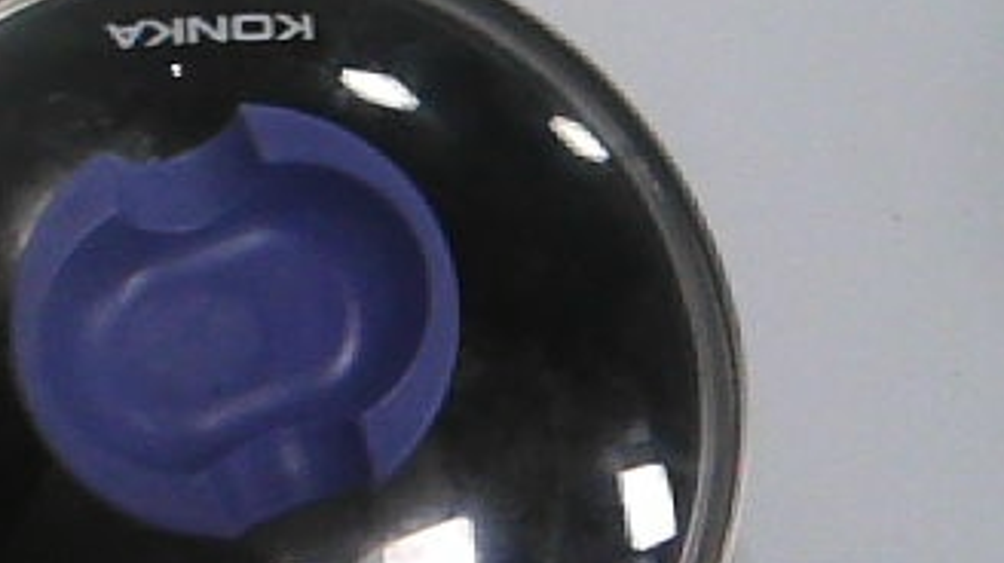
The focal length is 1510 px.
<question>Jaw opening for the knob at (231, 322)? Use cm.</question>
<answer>Approximately 5.8 cm</answer>
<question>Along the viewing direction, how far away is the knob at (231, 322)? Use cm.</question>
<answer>Approximately 19.9 cm</answer>
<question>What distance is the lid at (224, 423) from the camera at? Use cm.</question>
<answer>Approximately 19.6 cm</answer>
